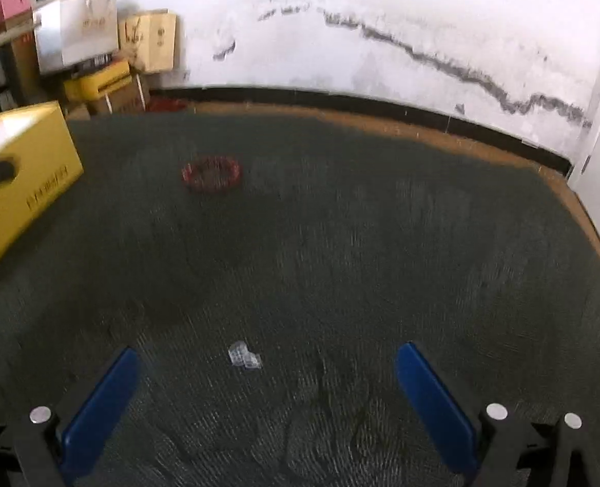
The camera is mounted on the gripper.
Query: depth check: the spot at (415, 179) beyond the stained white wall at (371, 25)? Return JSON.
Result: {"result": false}
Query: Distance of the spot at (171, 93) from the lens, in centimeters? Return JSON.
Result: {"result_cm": 159.1}
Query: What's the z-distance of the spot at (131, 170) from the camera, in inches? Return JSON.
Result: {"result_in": 13.7}
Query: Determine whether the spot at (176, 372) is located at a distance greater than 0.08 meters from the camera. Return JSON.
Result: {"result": true}
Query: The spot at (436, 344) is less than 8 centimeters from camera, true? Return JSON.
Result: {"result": false}
